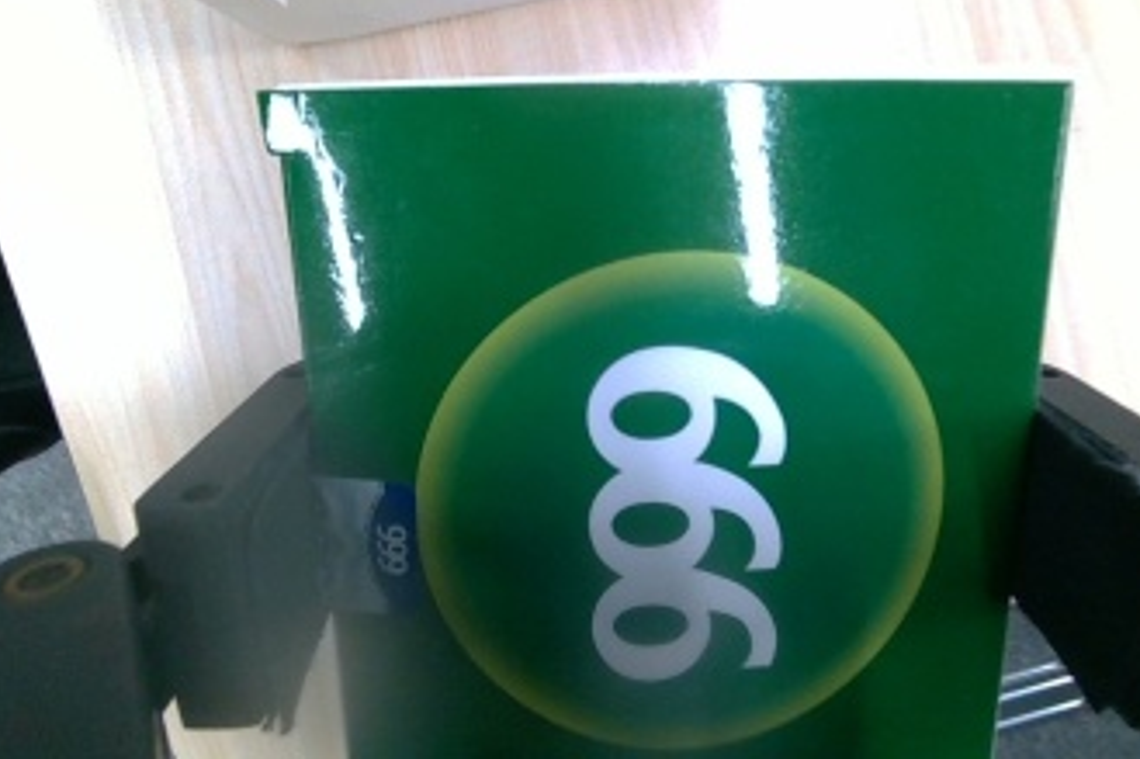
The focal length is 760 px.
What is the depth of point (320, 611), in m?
0.082
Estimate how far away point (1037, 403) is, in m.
0.077
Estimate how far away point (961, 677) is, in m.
0.083
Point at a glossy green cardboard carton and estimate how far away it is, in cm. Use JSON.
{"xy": [673, 292], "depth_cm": 7.3}
